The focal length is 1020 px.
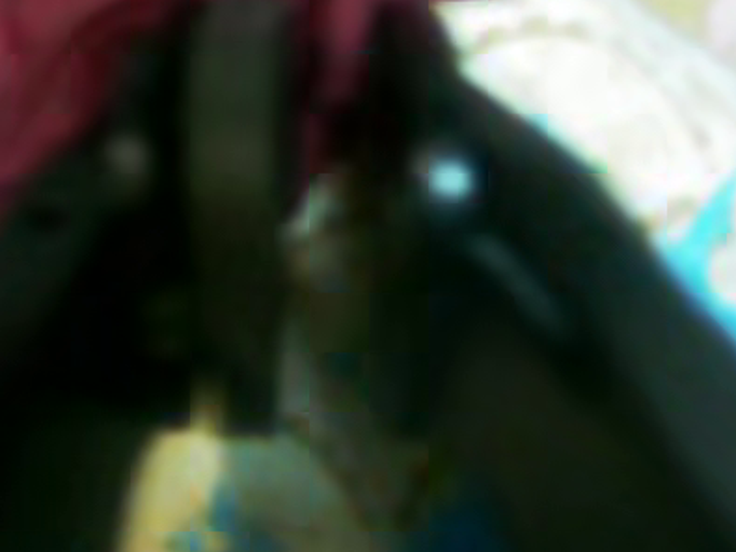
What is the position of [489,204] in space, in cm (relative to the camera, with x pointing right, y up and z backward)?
(1.0, 0.6, -8.5)

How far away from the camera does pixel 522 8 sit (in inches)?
4.52

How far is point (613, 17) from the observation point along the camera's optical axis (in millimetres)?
115

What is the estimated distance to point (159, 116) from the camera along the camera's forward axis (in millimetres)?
93

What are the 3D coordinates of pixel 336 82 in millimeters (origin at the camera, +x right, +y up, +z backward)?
(-3, 21, -107)

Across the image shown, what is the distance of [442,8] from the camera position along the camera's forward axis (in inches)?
4.25

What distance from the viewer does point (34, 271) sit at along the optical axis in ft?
0.254

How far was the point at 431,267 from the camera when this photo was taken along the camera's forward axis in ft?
0.298

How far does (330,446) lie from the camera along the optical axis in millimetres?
122

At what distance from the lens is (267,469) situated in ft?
0.403

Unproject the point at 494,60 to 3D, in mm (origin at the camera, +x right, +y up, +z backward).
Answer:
(14, 24, -113)

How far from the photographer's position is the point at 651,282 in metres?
0.077
